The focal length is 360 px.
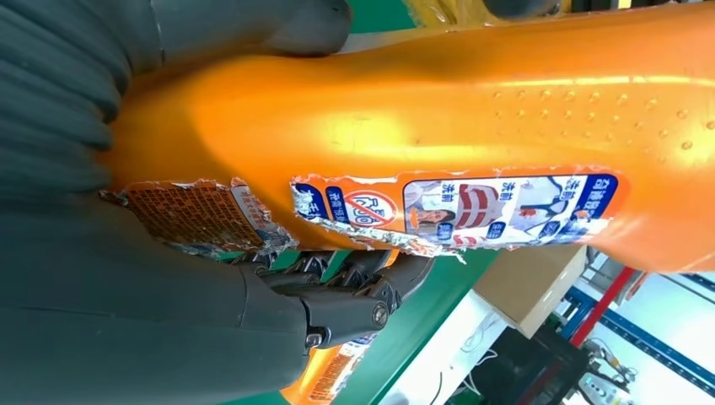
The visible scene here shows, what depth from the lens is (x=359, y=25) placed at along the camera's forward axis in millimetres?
277

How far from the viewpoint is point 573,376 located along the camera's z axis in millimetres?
1539

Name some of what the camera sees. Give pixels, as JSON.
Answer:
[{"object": "torn label", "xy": [456, 207]}]

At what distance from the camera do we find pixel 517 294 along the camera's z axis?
0.667m

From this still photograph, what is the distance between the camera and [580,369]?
1.542 metres

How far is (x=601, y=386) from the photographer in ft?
9.231
